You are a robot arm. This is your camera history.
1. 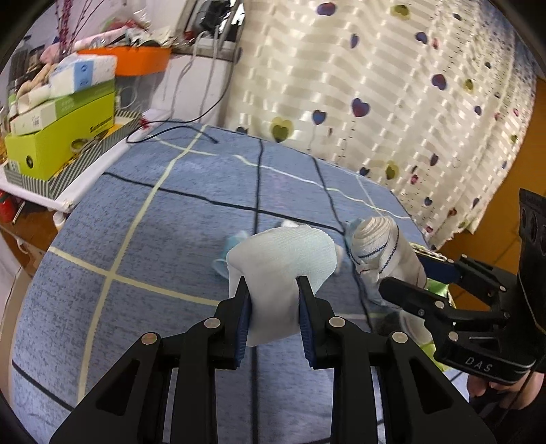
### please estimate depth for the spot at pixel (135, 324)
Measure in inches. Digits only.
6.1

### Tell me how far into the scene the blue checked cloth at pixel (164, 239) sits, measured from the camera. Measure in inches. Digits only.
9.2

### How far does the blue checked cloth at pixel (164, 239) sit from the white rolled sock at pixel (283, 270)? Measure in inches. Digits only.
7.3

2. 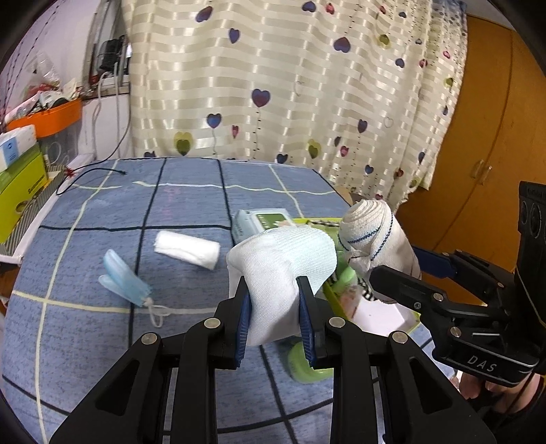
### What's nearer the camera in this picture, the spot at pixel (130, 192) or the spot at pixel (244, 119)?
spot at pixel (130, 192)

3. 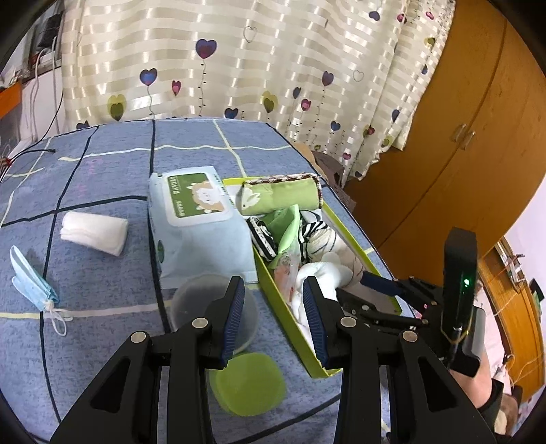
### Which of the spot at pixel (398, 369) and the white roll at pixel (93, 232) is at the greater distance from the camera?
white roll at pixel (93, 232)

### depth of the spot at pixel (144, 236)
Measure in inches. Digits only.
8.9

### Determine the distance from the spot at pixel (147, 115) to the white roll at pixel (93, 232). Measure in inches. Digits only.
15.9

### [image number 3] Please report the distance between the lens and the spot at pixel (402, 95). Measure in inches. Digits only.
24.7

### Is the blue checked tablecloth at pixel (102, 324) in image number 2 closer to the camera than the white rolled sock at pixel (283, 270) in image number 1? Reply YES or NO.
NO

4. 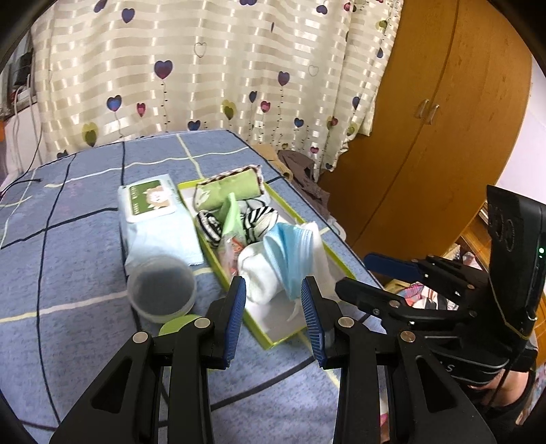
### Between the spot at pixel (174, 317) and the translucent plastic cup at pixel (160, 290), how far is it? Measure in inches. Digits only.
1.2

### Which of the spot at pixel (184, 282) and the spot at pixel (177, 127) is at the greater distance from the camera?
spot at pixel (177, 127)

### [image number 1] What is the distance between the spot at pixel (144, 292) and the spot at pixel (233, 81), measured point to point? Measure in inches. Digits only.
20.6

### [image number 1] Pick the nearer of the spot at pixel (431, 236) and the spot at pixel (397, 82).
spot at pixel (397, 82)

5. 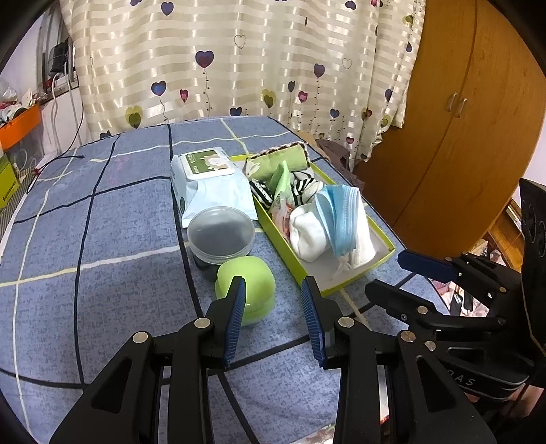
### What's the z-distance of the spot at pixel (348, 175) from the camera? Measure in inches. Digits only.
36.2

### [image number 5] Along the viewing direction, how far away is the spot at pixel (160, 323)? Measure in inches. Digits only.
7.2

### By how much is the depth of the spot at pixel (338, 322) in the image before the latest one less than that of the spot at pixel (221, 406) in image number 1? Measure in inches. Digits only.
2.2

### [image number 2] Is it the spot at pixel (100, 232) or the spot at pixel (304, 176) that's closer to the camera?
spot at pixel (100, 232)

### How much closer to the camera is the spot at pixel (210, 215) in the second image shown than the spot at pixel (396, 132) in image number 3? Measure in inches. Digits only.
14.7

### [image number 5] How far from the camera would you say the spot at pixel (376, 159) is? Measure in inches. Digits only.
39.1

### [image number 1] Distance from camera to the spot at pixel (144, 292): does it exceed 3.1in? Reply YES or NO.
YES

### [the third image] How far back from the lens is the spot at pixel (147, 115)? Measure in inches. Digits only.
16.7

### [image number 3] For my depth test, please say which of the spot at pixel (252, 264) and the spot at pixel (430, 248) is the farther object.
spot at pixel (430, 248)

